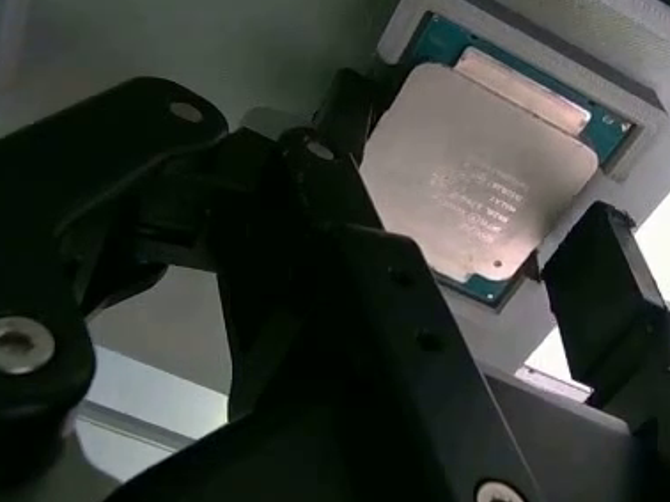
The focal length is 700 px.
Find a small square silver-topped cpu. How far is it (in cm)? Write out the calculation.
Position in the image: (468, 174)
Edges: (388, 110), (547, 235)
Size in the image = √((547 − 388)² + (235 − 110)²) = 202 px
True size ≈ 4.3 cm
Distance = focal length × true size / size in the image = 700 × 4.3 / 202 = 14.9 cm
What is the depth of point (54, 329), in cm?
6.2
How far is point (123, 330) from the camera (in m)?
0.19
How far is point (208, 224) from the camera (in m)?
0.10
